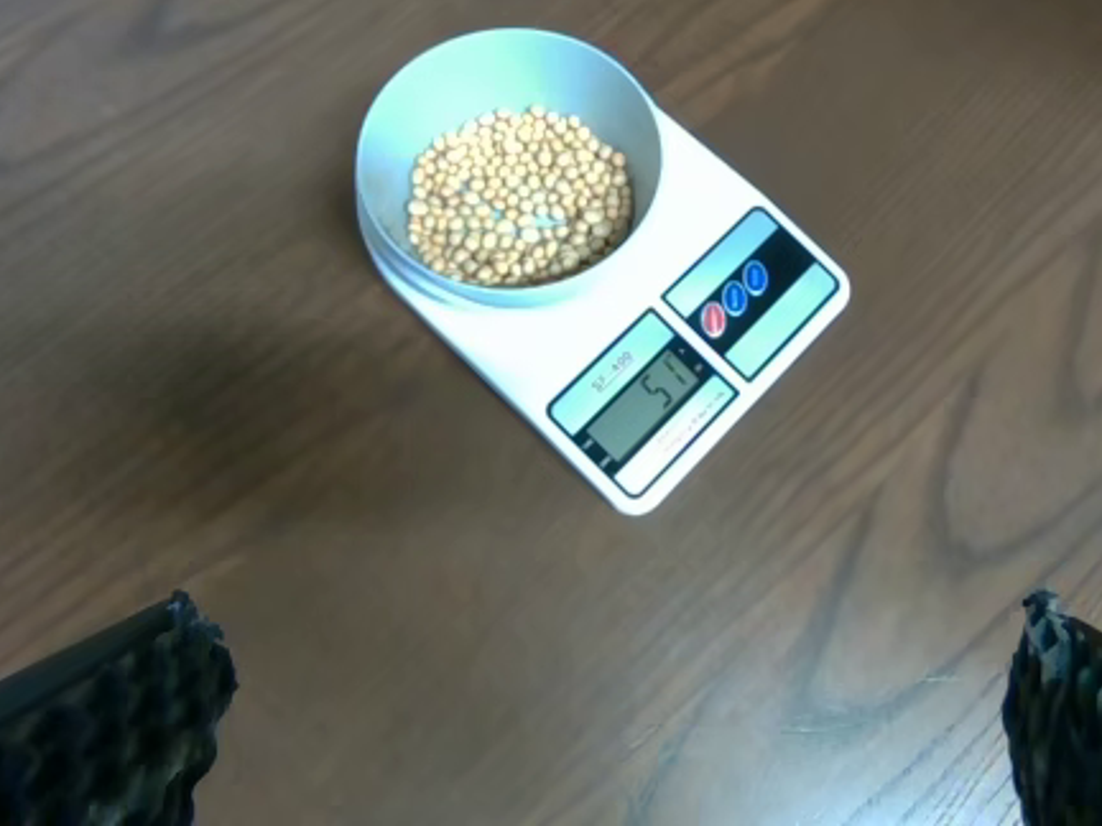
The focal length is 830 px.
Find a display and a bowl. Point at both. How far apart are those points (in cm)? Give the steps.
Display: at (664, 381), depth ≈ 36.4 cm
Bowl: at (501, 70), depth ≈ 36.1 cm
Difference across the image ≈ 15.3 cm
Depth difference = 36.4 − 36.1 = 0.3 cm
Total distance = √(difference across the image² + depth difference²) = √(15.3² + 0.3²) = 15.3 cm
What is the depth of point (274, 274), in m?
0.39
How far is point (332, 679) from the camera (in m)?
0.33
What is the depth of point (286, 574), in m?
0.35
